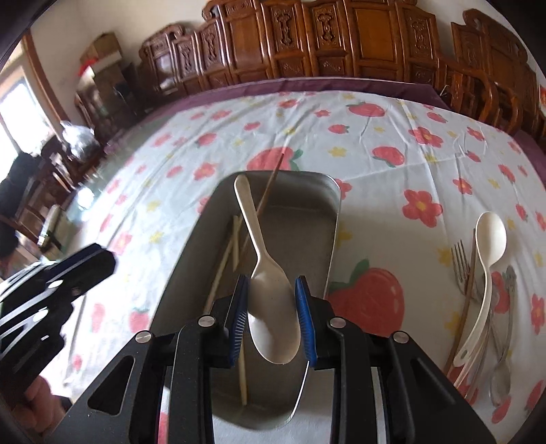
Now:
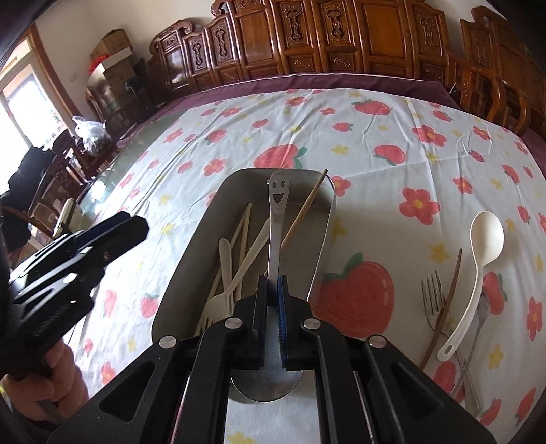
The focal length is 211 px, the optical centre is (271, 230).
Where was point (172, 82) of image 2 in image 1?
[161, 87]
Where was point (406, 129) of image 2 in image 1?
[403, 131]
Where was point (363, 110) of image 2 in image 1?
[358, 112]
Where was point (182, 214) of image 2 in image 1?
[171, 221]
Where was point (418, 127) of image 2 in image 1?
[414, 129]
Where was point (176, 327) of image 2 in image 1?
hidden
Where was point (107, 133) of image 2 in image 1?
[95, 138]
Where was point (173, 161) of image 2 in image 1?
[162, 166]
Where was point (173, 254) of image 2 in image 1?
[163, 264]
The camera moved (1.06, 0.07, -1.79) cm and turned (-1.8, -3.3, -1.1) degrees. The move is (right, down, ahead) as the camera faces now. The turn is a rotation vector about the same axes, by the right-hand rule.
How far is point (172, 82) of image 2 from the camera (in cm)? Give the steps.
Match in image 1: (161, 87)
Lens distortion: too large to triangulate
Depth by eye ≈ 121.9 cm
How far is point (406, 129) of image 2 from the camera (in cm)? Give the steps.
Match in image 1: (403, 131)
Lens distortion: too large to triangulate
Depth by eye ≈ 28.4 cm
